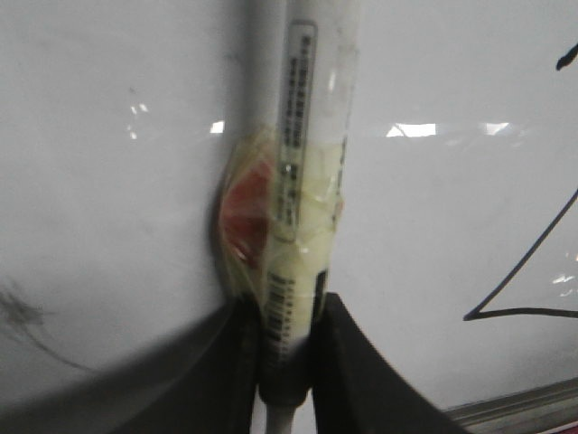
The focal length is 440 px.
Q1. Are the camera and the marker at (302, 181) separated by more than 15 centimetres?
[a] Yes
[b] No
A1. b

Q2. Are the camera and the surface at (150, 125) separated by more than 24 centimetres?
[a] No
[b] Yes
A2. a

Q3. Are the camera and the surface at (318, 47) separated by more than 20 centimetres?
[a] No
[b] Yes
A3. a

